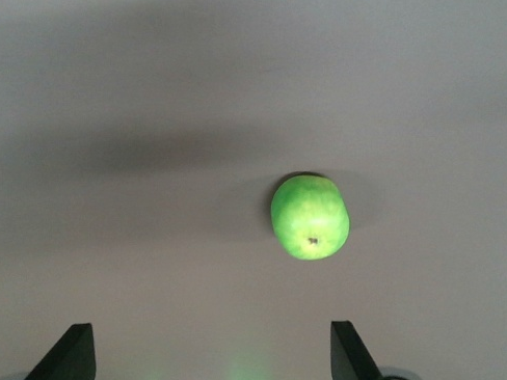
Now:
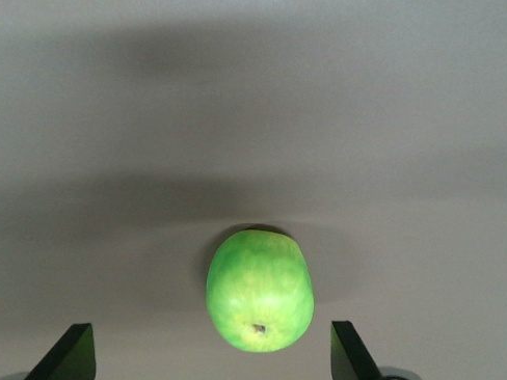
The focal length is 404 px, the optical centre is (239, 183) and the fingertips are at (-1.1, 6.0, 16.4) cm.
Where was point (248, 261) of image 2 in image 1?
[304, 194]
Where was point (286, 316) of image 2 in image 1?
[332, 230]
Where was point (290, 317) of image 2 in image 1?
[335, 230]
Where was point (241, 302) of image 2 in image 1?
[301, 222]
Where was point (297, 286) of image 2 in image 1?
[339, 210]
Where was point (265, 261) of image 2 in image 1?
[316, 193]
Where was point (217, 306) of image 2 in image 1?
[284, 226]
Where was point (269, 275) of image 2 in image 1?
[319, 202]
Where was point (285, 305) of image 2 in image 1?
[331, 223]
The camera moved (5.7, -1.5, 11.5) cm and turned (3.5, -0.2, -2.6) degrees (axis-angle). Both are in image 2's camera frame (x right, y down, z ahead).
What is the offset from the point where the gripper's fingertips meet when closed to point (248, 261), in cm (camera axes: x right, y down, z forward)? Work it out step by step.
Match in image 1: (304, 194)
Lens distortion: small
Without the rotation = (304, 194) rotated by (-3.5, 0.2, 2.6) degrees = (305, 222)
Shift in x = 305 - 248 = 57 px
Pixels from centre = 305 - 239 = 66 px
Depth = (focal length · move right - pixels from centre · move ahead) / shift = (404 · 5.7 - 66 · 11.5) / 57 = (2302.8 - 759) / 57 = 1543.8 / 57 = 27.1 cm
Right of the camera = (x - centre x) · depth / focal length = (248 - 239) · 27.1 / 404 = 0.6 cm
Down from the camera = (y - centre y) · depth / focal length = (261 - 183) · 27.1 / 404 = 5.2 cm
From the fingertips = (right, down, depth) - fingertips = (0.6, 5.2, 27.1) - (-1.1, 6.0, 16.4) = (1.7, -0.8, 10.7) cm
Between the fingers? no
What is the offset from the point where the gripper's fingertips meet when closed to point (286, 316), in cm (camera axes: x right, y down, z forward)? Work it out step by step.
Match in image 1: (332, 230)
Lens distortion: small
Without the rotation = (332, 230) rotated by (-3.5, 0.2, 2.6) degrees = (332, 260)
Shift in y = 260 - 316 = -56 px
Pixels from centre = 260 - 183 = 77 px
Depth = (focal length · move down - pixels from centre · move ahead) / shift = (404 · (-1.5) - 77 · 11.5) / (-56) = (-606 - 885.5) / (-56) = -1491.5 / (-56) = 26.6 cm
Right of the camera = (x - centre x) · depth / focal length = (286 - 239) · 26.6 / 404 = 3.1 cm
Down from the camera = (y - centre y) · depth / focal length = (316 - 183) · 26.6 / 404 = 8.8 cm
From the fingertips = (right, down, depth) - fingertips = (3.1, 8.8, 26.6) - (-1.1, 6.0, 16.4) = (4.2, 2.8, 10.2) cm
Between the fingers? no
